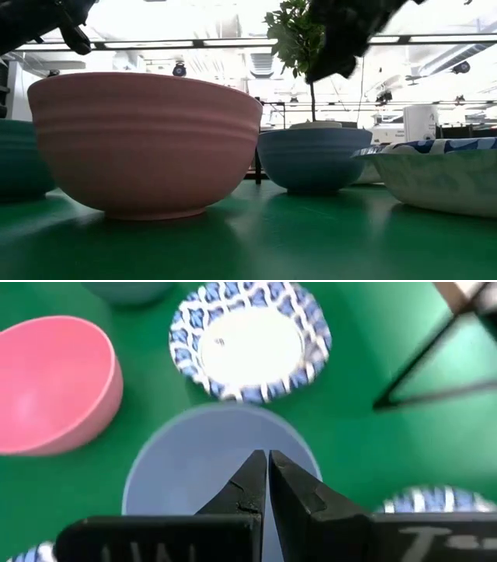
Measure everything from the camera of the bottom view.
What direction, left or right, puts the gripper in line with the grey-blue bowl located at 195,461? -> left
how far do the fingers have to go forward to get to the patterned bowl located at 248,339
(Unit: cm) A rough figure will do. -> 25
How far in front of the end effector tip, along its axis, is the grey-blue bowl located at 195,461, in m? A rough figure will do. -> 0.12
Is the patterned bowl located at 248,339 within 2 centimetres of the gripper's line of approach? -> No
